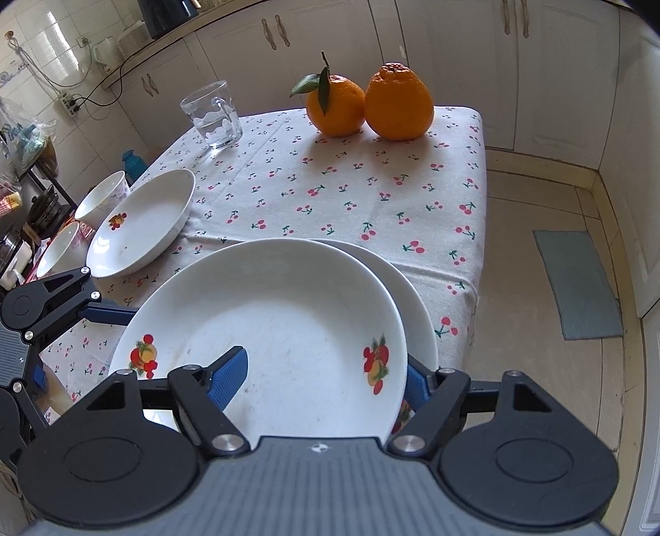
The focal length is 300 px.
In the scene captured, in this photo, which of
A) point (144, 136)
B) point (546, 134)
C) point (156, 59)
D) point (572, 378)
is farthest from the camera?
point (144, 136)

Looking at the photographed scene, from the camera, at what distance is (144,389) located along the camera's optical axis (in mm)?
82

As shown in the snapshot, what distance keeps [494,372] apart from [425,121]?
2.039ft

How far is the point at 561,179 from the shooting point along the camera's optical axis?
880mm

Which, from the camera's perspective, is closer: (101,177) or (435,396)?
(435,396)

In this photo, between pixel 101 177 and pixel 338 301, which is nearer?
pixel 338 301

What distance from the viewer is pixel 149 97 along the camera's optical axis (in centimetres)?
130.2

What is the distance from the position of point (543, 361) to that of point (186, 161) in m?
0.907

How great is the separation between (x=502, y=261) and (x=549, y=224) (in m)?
0.272

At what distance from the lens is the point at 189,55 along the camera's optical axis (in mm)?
1019

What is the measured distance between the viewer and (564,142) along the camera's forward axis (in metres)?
0.760

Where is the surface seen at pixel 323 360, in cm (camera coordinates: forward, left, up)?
(15.8, -0.2, -4.1)

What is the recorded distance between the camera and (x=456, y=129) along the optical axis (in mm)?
314

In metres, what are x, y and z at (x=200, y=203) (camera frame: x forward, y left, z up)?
(0.360, 0.151, 0.102)

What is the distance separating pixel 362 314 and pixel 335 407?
48 mm

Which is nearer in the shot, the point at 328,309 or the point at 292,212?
the point at 328,309

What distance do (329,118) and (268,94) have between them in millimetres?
1041

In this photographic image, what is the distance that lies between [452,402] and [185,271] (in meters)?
0.167

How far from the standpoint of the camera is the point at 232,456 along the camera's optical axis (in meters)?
0.053

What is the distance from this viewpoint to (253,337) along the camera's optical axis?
0.176 meters

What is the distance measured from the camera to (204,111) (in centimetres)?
38.4

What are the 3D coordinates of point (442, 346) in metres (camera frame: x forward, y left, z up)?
(0.181, -0.078, -0.040)

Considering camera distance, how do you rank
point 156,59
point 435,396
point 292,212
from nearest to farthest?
point 435,396 → point 292,212 → point 156,59
